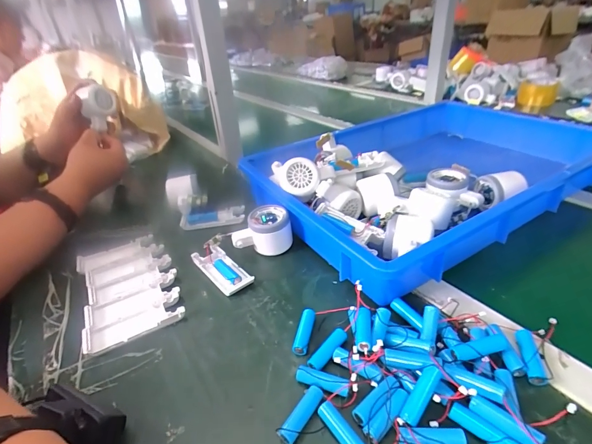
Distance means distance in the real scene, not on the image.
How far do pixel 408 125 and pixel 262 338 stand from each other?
591 millimetres

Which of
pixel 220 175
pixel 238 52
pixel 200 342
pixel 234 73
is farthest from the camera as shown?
pixel 234 73

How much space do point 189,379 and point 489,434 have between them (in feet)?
0.86

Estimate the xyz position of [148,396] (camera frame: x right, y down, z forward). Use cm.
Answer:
(-13.9, 16.5, 31.9)

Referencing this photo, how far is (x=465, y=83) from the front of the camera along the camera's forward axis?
106.0 cm

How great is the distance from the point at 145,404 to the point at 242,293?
154 millimetres

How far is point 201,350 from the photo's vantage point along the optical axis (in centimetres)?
35.4

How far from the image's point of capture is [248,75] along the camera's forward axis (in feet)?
6.52

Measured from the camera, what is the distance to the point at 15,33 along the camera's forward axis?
4.437ft

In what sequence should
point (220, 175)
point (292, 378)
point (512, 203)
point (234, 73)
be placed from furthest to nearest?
point (234, 73) → point (220, 175) → point (512, 203) → point (292, 378)

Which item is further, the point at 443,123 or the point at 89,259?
the point at 443,123

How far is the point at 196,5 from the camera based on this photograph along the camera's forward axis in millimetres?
655

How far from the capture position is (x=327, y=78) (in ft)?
4.74

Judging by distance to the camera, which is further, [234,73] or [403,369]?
[234,73]

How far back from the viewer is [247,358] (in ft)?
1.13

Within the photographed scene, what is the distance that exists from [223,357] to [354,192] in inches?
11.09

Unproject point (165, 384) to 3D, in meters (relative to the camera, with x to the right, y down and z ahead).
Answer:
(-0.127, 0.158, 0.329)

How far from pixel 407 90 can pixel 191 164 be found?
2.561 ft

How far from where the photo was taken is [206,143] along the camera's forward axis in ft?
2.94

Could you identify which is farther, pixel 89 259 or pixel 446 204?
pixel 89 259

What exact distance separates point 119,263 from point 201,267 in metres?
0.13

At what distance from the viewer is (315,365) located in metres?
0.32

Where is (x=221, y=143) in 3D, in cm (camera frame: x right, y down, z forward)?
(-19.4, -20.4, 87.9)
